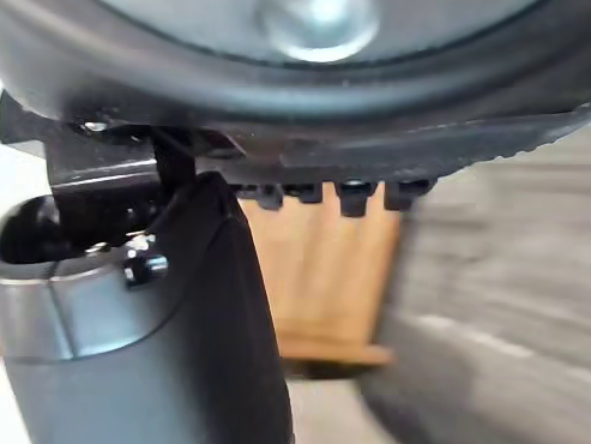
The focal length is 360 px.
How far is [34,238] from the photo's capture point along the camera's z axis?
2.42 inches

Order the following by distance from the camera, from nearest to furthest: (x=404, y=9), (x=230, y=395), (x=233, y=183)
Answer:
(x=404, y=9)
(x=230, y=395)
(x=233, y=183)

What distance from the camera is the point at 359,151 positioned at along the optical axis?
70 millimetres

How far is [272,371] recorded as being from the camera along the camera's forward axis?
8.1cm

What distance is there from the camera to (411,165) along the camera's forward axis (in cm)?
7.6

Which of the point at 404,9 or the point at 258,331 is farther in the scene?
the point at 258,331

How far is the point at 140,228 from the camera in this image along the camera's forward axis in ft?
0.21

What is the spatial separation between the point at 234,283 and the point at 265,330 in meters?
0.02

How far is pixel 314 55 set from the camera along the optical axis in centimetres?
4.9

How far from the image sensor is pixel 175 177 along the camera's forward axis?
6.4 centimetres

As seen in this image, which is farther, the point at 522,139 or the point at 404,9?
the point at 522,139

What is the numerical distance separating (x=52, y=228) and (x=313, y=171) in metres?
0.05

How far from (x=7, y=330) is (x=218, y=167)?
0.05 meters

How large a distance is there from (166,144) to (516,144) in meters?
0.06

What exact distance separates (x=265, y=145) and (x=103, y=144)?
28 mm

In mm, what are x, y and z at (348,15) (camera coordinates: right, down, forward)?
(7, -25, 45)

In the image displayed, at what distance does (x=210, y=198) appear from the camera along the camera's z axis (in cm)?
6.6

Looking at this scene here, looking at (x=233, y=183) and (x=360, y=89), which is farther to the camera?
(x=233, y=183)

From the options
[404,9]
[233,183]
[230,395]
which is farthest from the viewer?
[233,183]

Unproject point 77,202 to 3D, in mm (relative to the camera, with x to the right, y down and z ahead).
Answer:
(-37, -3, 60)

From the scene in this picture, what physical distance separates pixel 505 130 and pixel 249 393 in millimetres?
67

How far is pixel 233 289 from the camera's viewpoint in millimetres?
68

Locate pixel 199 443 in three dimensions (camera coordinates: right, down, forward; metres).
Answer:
(-0.016, 0.037, 0.060)
